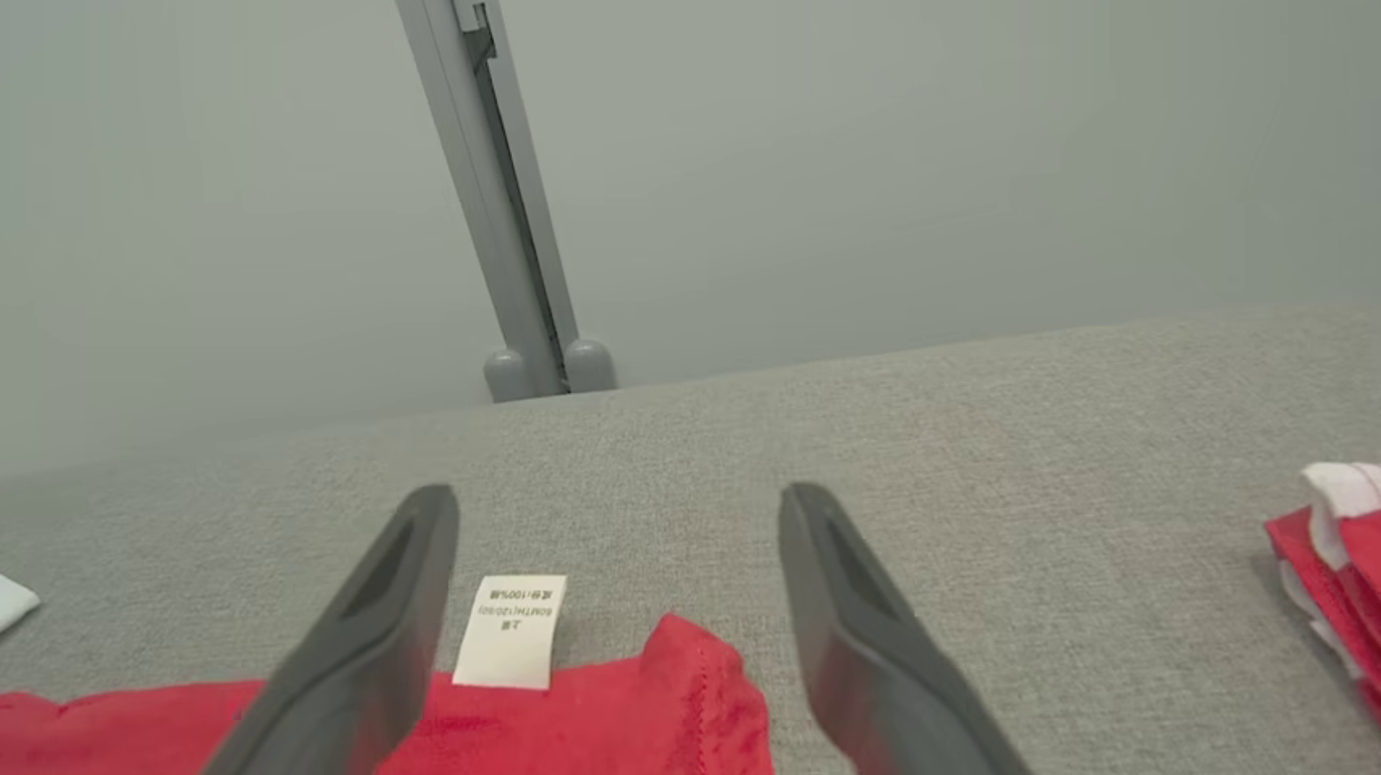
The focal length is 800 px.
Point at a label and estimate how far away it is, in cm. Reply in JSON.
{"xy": [507, 647], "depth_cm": 20.3}
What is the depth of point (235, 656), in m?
0.24
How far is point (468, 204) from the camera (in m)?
0.62
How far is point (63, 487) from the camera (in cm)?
39.1
